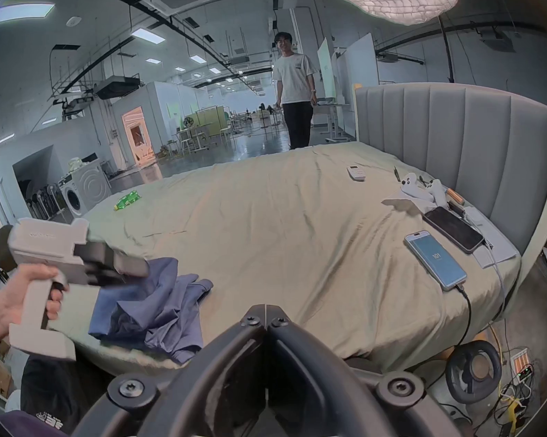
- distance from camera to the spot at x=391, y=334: 20.9 centimeters
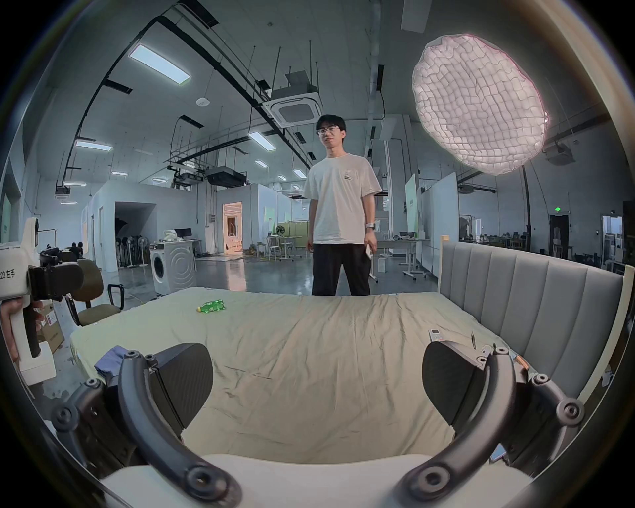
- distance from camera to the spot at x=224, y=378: 44.6 centimeters
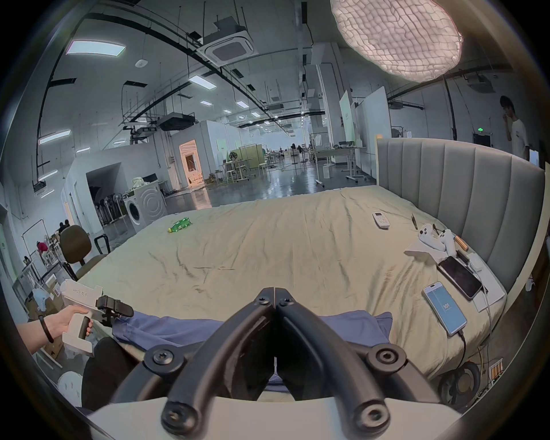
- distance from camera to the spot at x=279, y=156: 674.2 centimeters
